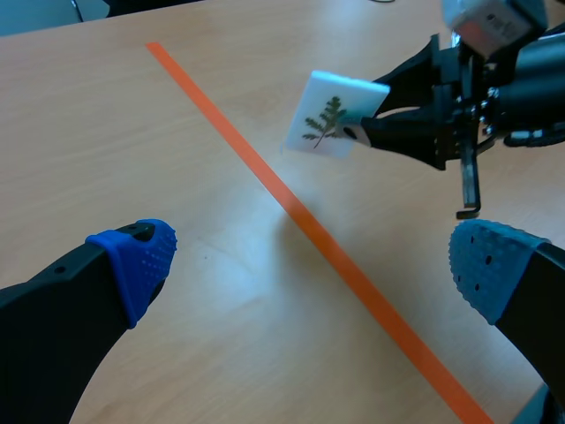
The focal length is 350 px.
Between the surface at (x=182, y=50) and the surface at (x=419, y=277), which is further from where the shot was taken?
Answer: The surface at (x=182, y=50).
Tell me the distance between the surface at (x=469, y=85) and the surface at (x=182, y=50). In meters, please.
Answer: 0.379 m.
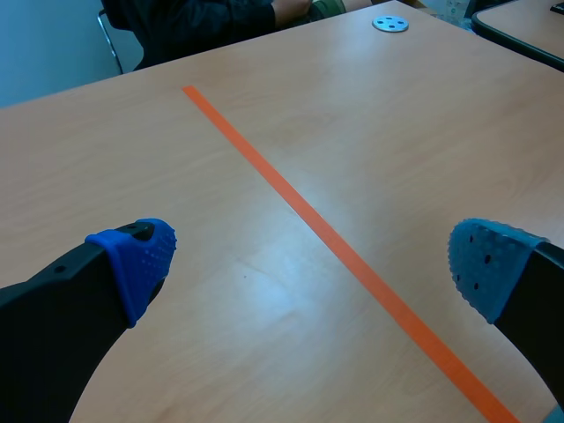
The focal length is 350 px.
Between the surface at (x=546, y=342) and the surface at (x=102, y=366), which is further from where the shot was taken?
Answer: The surface at (x=102, y=366).
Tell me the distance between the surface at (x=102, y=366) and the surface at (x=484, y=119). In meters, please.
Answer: 0.549 m.
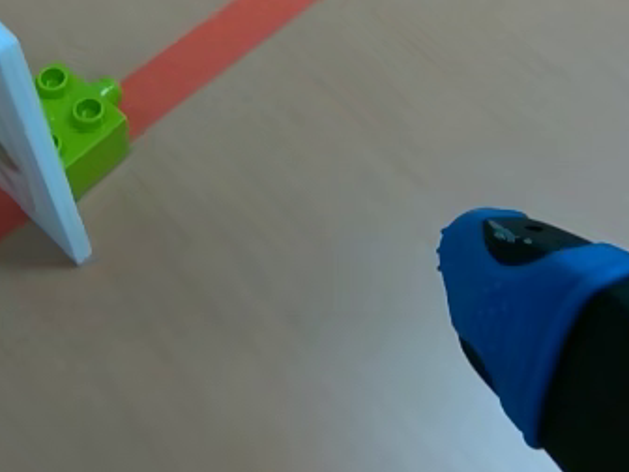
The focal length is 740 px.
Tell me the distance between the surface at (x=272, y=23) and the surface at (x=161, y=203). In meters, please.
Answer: 0.078 m.
